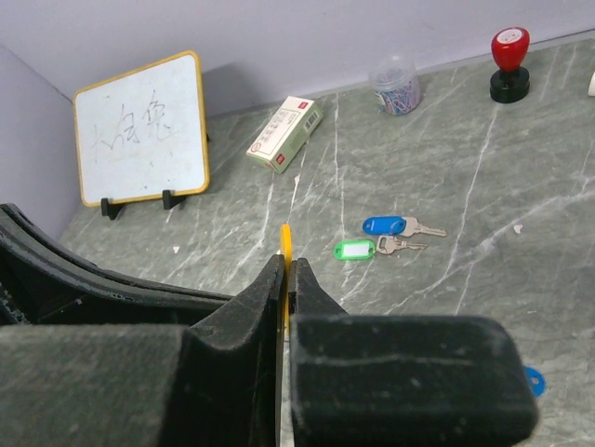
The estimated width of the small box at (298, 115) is 6.1 cm.
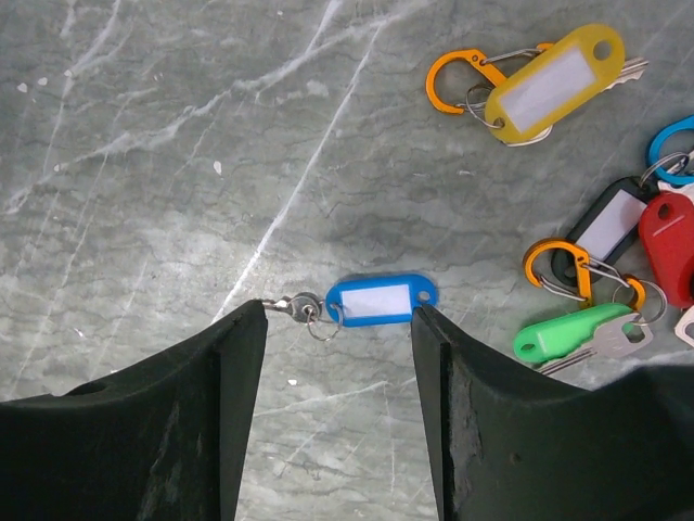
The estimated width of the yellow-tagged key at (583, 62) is 2.1 cm.
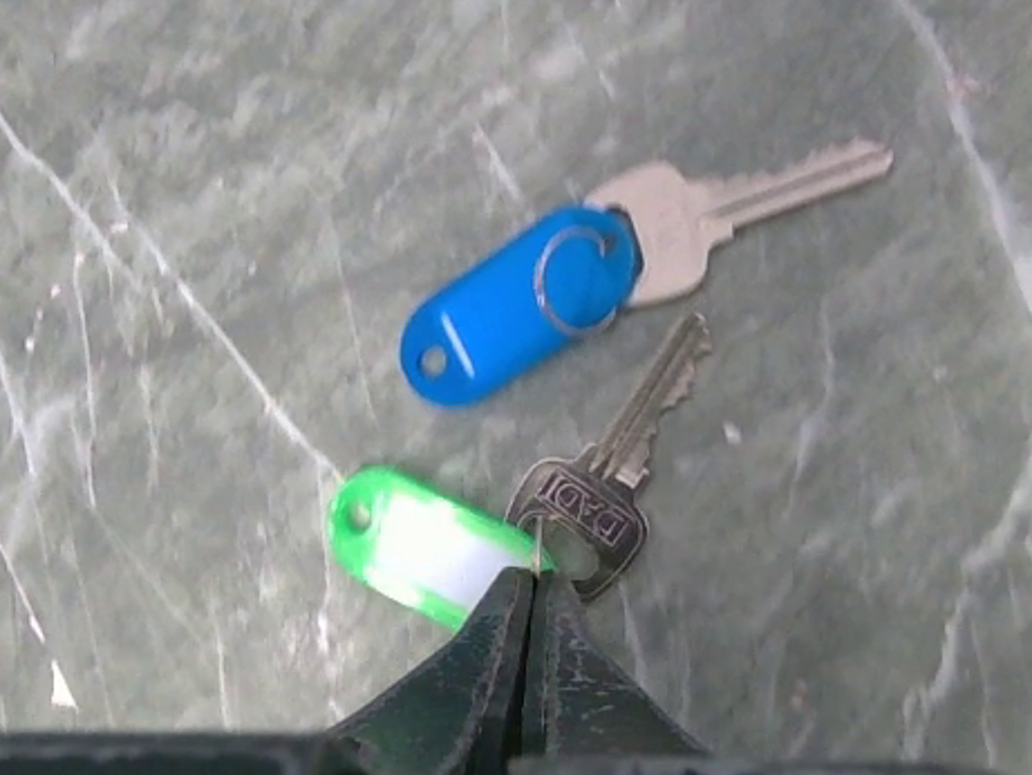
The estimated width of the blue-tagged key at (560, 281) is 2.1 cm.
